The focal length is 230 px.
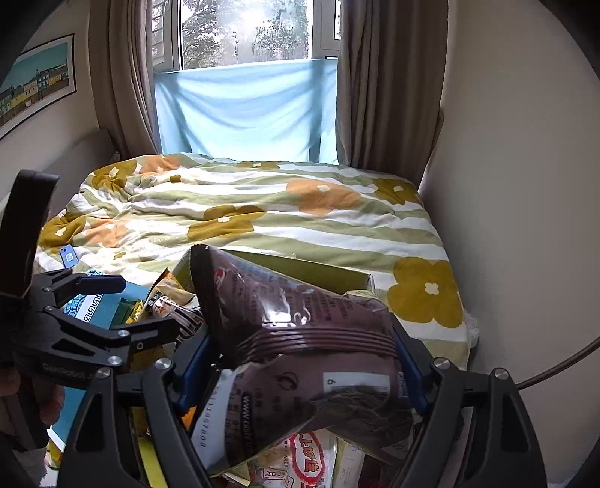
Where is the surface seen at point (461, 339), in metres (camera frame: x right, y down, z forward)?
(0.427, 0.225, 0.475)

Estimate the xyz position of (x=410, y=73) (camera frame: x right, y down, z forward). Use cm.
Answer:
(54.4, -90.5, 77.6)

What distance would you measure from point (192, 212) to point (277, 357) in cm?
89.9

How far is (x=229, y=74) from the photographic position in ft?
3.23

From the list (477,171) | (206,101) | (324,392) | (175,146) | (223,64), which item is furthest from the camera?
(175,146)

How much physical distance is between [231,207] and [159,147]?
1.02 m

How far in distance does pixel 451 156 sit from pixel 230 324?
44.95 inches

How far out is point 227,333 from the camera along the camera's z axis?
0.08 m

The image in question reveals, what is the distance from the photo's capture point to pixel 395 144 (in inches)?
43.74

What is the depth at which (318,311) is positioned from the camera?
3.29 inches

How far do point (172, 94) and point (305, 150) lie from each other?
98.8 centimetres

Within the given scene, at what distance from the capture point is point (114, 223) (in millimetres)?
800

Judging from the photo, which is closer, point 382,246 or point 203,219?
point 382,246

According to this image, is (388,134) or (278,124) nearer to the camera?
(388,134)

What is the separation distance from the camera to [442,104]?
0.82m

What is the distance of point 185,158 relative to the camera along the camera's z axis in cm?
112.4

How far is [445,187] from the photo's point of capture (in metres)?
0.90

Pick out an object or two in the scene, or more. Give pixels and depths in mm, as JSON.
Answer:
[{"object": "dark brown snack bag", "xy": [300, 338], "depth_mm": 74}]
